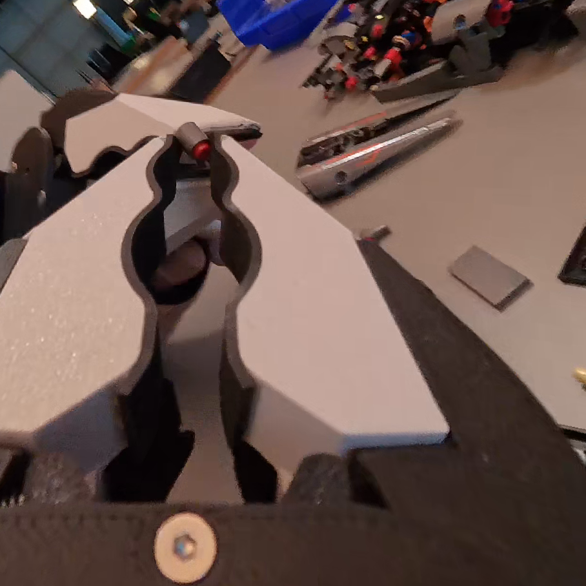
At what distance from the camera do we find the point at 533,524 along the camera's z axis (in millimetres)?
68

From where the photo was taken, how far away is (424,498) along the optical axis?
6.7 centimetres

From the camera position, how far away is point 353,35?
0.375m

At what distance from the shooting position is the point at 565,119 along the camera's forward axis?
0.258 metres

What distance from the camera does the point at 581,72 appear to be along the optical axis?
10.60 inches

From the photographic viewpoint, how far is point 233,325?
8.0 cm

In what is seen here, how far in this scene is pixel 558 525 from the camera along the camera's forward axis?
0.068 metres

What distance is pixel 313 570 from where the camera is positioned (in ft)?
0.182

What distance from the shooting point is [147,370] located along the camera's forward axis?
2.87 inches
